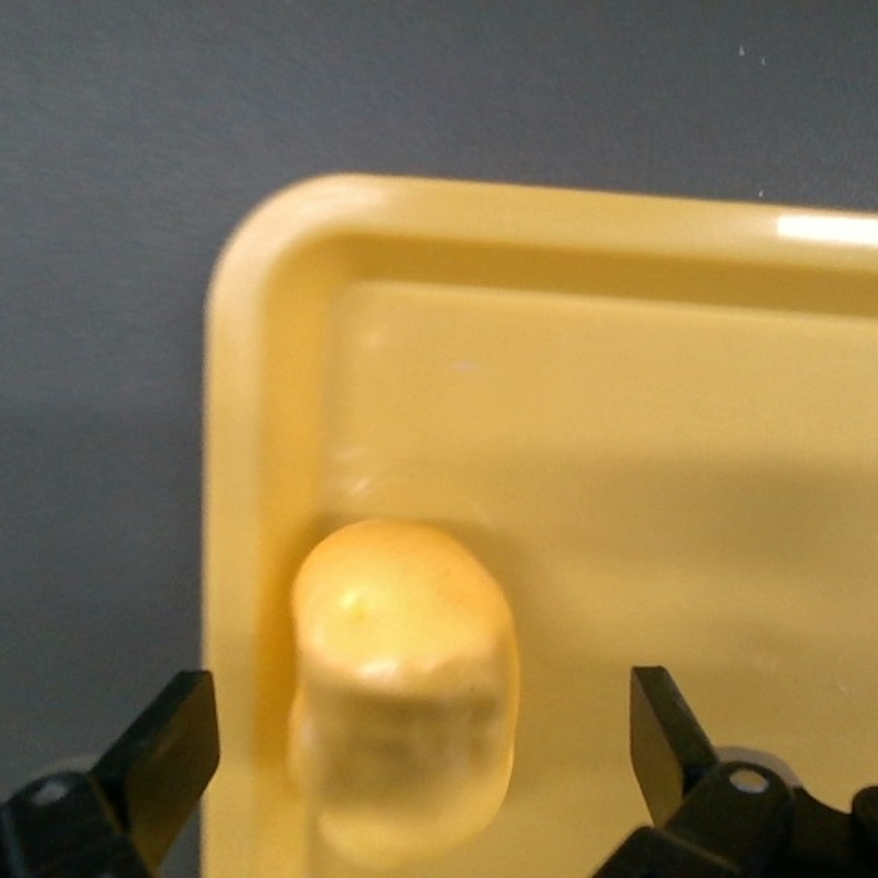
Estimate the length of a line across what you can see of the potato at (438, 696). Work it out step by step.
Actual span ≈ 5.8 cm
Edge pixels: (294, 693), (519, 699)
Span in pixels = √((519 − 294)² + (699 − 693)²) = 225 px
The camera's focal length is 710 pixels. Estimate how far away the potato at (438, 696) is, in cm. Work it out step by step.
Depth = focal length × actual span ÷ span in pixels = 710 × 5.8 ÷ 225 = 18.3 cm
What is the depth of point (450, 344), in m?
0.21
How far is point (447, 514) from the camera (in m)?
0.21
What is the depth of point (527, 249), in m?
0.19
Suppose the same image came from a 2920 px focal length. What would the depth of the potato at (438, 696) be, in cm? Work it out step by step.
Depth = focal length × actual span ÷ span in pixels = 2920 × 5.8 ÷ 225 = 75.3 cm
